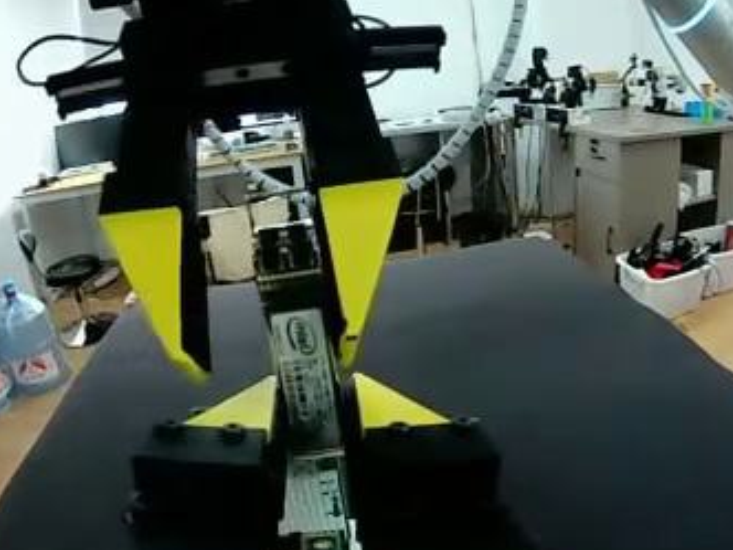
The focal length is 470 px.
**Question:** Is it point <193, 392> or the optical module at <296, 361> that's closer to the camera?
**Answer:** The optical module at <296, 361>.

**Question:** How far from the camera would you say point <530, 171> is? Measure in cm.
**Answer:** 279.5 centimetres.

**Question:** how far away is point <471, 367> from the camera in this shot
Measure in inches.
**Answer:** 18.1 inches.

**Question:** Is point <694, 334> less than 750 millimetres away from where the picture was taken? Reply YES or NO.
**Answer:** NO.

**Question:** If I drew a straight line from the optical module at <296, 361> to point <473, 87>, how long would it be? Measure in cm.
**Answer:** 312.6 centimetres.

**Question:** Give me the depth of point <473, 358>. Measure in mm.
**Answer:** 476 millimetres.

